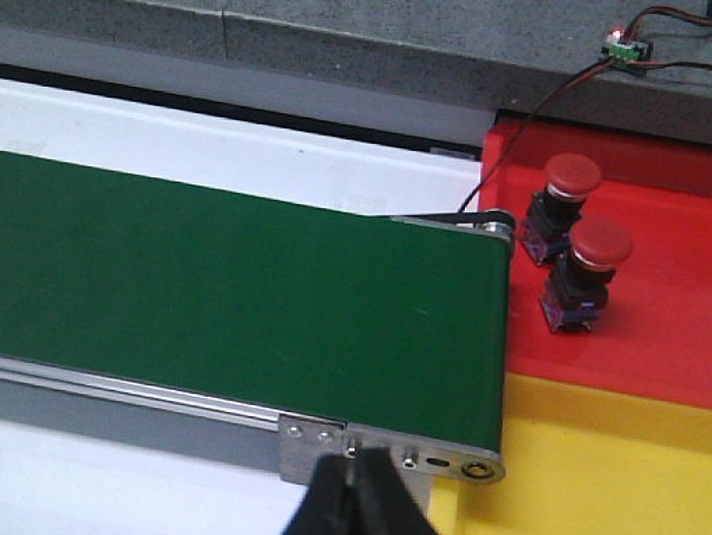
> Say the red tray at 697,328 is blown rightward. Does it drift toward the middle or the edge of the image?
The edge
> With 12 o'clock as straight ahead, which is closer to the direction of the red button at 573,173 for a viewer at the camera looking where it looks: 9 o'clock or 3 o'clock?
3 o'clock
> If this photo were rotated 180 degrees, would the red tray at 697,328 end up right of centre?
No
